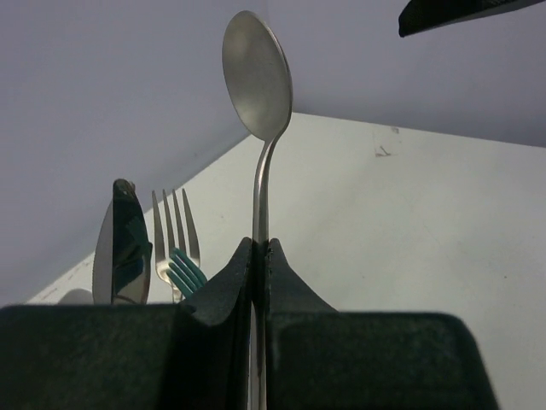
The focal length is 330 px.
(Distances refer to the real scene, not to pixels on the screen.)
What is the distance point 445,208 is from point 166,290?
35.0 cm

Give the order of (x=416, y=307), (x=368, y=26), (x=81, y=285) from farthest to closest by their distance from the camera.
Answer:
(x=368, y=26) > (x=81, y=285) > (x=416, y=307)

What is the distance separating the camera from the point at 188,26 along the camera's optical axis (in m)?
0.52

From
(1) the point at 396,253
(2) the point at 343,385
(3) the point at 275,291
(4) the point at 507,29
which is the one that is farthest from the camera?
(4) the point at 507,29

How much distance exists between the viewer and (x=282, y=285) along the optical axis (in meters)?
0.09

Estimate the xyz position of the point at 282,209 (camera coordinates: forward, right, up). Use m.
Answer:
(0.458, 0.006, -0.003)

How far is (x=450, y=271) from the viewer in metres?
0.34

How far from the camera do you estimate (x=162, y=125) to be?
52.7 centimetres

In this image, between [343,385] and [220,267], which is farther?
[220,267]

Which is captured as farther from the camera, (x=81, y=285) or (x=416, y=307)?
(x=81, y=285)

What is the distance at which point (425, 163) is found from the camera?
49.6 centimetres

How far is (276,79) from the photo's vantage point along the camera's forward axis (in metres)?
0.13

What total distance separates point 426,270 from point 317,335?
35.0 cm

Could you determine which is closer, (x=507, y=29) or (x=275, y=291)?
(x=275, y=291)

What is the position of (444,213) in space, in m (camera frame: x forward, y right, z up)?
(0.407, 0.205, -0.007)

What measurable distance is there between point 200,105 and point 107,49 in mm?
176

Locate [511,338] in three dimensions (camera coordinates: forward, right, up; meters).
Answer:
(0.279, 0.198, -0.111)

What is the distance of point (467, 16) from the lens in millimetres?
192

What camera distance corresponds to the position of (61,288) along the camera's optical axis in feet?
1.31

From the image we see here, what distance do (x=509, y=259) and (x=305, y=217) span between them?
23.0cm

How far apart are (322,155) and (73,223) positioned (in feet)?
1.26

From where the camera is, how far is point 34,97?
37.5 centimetres

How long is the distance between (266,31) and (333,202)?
343 millimetres
